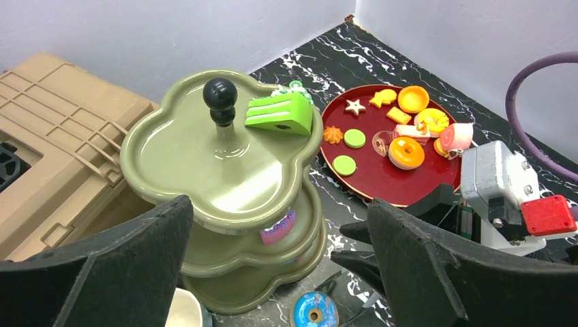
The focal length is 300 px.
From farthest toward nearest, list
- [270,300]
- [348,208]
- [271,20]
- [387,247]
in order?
[271,20] > [348,208] > [270,300] > [387,247]

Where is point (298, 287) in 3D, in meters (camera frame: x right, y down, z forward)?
(0.024, 0.191, 0.464)

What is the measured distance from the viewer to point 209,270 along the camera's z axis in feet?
1.106

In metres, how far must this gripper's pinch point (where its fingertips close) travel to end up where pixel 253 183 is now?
0.134

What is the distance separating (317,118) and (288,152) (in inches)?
2.00

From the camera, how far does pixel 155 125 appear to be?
0.309 meters

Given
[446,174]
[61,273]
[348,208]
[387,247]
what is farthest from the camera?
[446,174]

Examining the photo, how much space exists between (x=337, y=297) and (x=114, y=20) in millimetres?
576

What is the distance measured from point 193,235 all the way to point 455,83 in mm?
706

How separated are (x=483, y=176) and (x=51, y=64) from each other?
1.711 feet

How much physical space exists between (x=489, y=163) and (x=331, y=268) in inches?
13.85

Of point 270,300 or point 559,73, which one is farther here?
point 559,73

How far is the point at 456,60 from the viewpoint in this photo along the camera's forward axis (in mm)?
703

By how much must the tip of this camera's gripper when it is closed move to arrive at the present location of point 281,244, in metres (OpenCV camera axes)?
(-0.001, 0.078, 0.215)

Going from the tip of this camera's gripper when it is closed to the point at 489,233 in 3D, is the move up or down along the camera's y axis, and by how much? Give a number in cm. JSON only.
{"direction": "down", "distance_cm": 3.0}

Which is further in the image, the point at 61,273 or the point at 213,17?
the point at 213,17

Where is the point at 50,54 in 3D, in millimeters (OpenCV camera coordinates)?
(-336, -161, 419)

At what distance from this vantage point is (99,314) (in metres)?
0.074

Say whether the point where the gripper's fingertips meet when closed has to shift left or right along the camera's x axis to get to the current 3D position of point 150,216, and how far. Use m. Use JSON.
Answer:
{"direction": "left", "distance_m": 0.048}

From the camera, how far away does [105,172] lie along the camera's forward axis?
34.6 cm

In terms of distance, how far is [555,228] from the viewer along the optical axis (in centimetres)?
14.6

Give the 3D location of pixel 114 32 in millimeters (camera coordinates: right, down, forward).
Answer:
(-287, -227, 493)

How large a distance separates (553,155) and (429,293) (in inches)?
29.29

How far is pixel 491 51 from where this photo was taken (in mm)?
633

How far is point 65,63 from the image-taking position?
40.9cm

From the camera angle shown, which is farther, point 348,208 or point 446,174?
point 446,174

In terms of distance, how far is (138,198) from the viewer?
17.08 inches
